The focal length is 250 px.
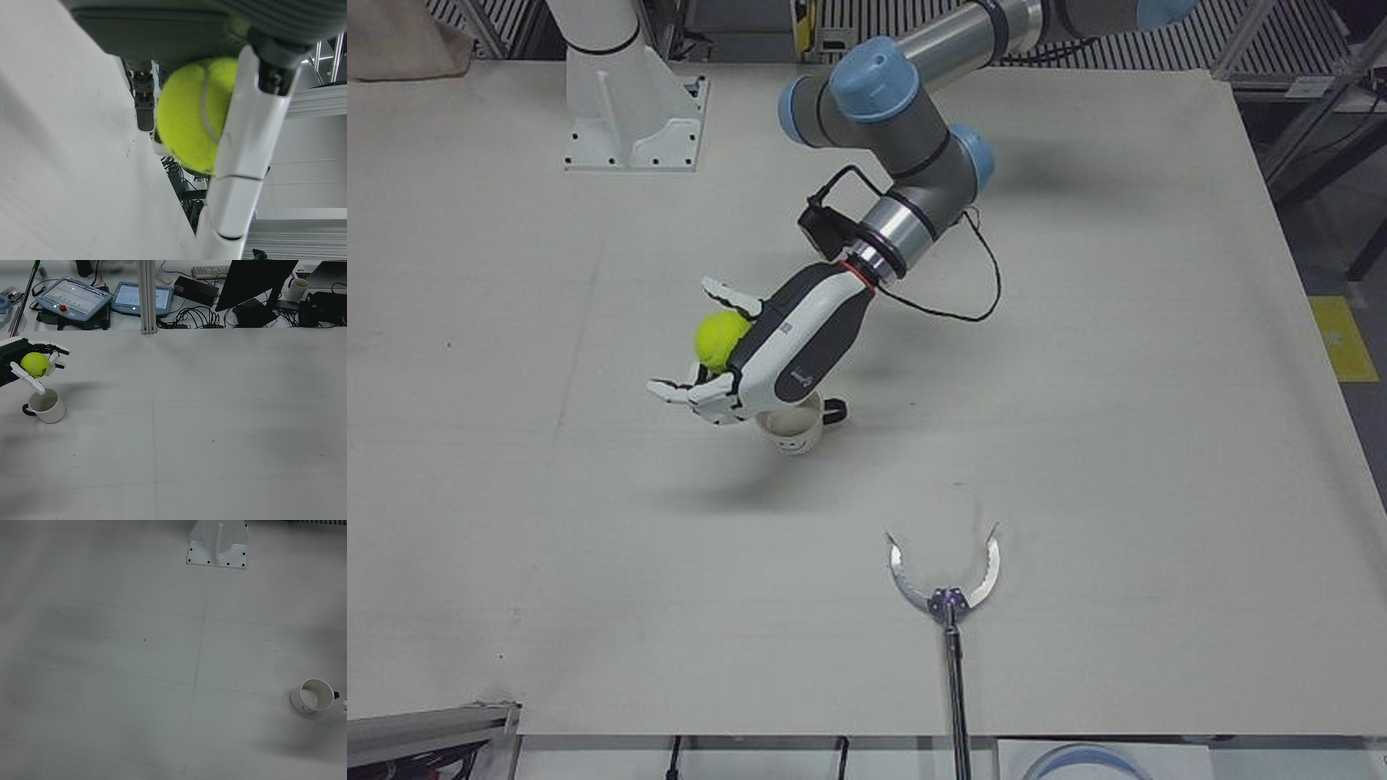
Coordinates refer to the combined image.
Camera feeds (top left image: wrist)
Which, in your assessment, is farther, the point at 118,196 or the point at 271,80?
the point at 118,196

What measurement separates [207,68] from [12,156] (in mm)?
314

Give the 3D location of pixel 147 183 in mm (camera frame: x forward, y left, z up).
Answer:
(704, 75, -153)

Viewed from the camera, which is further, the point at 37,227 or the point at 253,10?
the point at 37,227

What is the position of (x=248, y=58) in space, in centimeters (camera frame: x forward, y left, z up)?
(8.1, -2.4, 2.3)

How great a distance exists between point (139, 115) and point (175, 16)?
0.131 meters

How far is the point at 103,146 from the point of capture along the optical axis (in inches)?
20.16

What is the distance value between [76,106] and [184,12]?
0.408 meters

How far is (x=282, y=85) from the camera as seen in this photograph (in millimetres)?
79

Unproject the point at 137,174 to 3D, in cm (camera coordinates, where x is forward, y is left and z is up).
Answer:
(64.6, 9.5, -11.8)

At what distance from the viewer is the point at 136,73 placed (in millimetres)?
166

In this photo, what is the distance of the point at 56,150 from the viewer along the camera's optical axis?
0.390 meters

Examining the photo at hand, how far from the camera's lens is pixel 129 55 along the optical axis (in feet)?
0.318

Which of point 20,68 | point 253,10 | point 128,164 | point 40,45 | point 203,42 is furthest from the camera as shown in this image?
point 128,164

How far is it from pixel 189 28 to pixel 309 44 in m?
0.036

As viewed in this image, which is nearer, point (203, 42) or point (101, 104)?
point (203, 42)

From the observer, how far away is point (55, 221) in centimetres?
37.5

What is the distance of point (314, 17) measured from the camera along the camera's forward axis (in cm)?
6.0

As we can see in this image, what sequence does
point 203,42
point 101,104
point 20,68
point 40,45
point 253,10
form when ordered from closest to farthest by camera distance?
point 253,10 → point 203,42 → point 20,68 → point 40,45 → point 101,104

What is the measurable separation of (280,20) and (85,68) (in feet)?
1.531

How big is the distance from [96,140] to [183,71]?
41.8cm

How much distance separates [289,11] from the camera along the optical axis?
60 millimetres

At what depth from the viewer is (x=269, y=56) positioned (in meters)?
0.076
